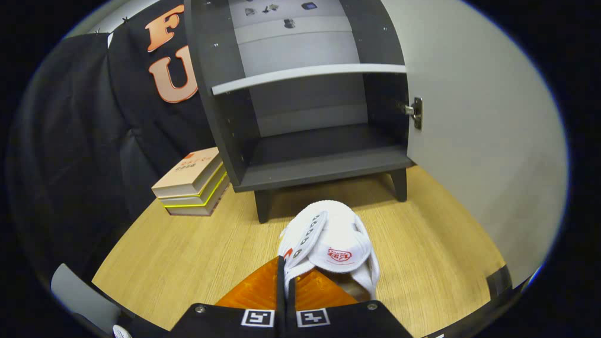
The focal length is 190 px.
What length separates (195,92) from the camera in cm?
69.6

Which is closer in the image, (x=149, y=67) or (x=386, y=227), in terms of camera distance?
(x=386, y=227)

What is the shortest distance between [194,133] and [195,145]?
0.071m

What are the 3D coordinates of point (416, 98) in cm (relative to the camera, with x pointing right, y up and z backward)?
(19.4, 13.5, -26.0)

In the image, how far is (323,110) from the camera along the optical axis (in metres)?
0.559

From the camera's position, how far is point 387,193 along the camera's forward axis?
16.55 inches

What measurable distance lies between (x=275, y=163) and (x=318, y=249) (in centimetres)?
28.9

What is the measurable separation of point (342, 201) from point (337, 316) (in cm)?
37.4

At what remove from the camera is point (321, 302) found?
77 mm

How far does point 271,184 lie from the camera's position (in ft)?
1.097

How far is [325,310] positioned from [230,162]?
297mm

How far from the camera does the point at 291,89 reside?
522 mm

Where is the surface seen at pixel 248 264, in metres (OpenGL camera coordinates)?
(-0.090, -0.195, -0.298)

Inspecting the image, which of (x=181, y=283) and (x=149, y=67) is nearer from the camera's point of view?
(x=181, y=283)

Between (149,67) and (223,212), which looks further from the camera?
(149,67)

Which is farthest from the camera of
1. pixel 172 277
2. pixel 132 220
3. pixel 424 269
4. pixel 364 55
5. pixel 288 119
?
pixel 132 220

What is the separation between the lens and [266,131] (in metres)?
0.587

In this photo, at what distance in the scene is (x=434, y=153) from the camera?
0.834ft

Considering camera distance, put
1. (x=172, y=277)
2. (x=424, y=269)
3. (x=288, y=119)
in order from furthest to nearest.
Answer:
1. (x=288, y=119)
2. (x=172, y=277)
3. (x=424, y=269)

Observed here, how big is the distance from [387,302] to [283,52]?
678 mm

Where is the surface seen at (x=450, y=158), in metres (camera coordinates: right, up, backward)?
(0.215, 0.020, -0.218)

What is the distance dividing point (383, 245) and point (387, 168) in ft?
0.522

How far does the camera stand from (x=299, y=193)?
0.477 meters
